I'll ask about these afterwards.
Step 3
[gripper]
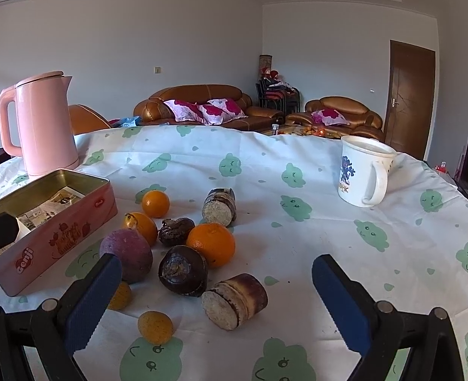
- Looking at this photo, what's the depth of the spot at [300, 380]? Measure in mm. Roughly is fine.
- 114 mm
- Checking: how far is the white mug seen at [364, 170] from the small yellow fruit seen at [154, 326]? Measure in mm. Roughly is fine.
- 325 mm
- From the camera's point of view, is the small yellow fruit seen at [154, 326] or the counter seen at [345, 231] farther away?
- the counter
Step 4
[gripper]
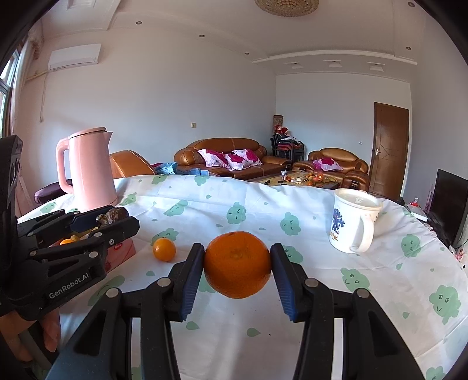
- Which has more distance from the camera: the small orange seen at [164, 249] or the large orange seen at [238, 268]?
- the small orange
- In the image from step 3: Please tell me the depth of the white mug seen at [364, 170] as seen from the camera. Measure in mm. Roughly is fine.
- 305 mm
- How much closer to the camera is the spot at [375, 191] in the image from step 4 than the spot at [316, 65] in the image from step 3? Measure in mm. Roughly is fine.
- 520 mm
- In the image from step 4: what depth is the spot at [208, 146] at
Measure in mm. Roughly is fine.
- 2829 mm
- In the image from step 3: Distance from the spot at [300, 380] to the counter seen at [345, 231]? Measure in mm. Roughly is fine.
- 202 mm
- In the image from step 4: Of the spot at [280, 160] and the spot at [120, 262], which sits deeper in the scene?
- the spot at [280, 160]
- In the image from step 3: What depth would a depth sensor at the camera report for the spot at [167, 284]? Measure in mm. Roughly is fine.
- 177 mm
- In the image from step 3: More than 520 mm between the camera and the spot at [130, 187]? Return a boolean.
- false
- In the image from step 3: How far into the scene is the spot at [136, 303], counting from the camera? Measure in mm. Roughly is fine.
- 167 mm
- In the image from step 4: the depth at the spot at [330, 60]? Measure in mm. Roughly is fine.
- 2467 mm
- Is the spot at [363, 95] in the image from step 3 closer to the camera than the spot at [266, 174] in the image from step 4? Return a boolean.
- false
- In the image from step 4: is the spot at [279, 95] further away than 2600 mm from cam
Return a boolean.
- true
